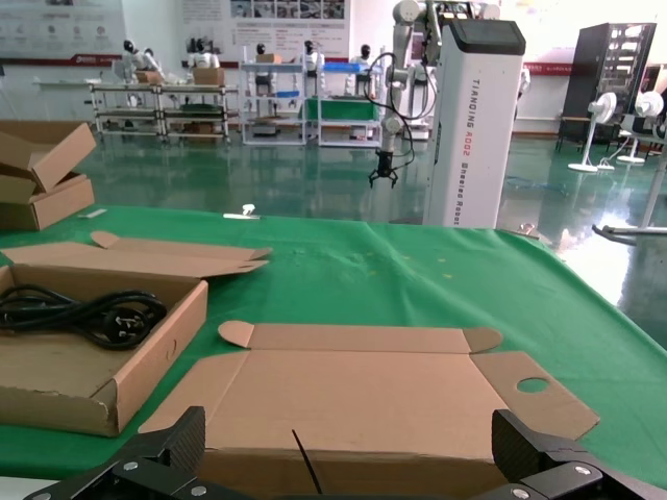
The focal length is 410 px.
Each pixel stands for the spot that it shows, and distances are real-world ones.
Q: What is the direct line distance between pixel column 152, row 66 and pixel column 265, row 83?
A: 4.1ft
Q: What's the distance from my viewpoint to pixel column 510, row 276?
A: 2.0ft
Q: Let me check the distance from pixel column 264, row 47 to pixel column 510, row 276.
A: 16.0ft
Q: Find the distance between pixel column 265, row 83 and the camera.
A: 15.1ft
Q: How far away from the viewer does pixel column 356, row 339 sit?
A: 1.4ft
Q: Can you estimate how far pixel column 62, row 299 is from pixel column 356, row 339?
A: 1.1ft
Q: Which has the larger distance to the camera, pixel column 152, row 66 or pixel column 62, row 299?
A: pixel column 152, row 66
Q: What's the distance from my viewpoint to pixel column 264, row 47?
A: 15.5ft
